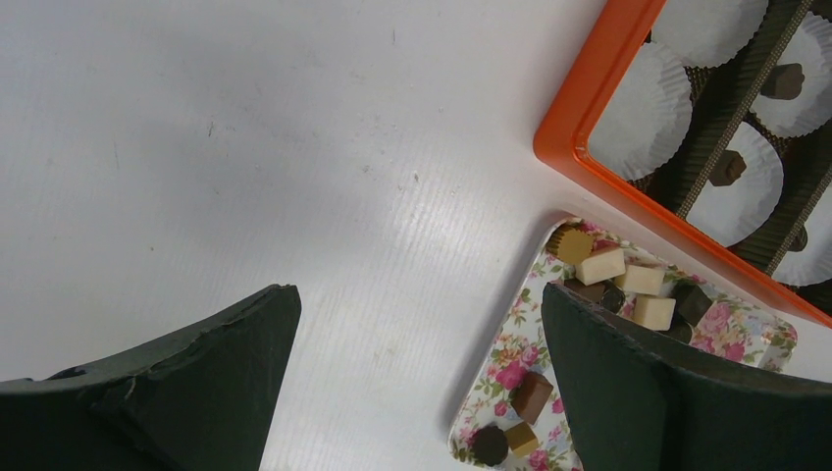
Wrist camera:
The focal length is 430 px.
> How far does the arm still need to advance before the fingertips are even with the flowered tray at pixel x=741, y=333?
10.6cm.
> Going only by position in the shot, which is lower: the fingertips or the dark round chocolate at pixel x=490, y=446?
The dark round chocolate at pixel x=490, y=446.
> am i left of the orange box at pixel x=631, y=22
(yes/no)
Yes.
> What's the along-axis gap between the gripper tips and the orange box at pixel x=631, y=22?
19.1cm.
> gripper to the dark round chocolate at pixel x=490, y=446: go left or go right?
Right.
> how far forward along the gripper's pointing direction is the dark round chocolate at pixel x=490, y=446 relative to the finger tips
0.8cm.
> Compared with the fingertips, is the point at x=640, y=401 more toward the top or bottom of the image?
Bottom.
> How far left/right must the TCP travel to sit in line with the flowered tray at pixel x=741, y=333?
30.1cm right.
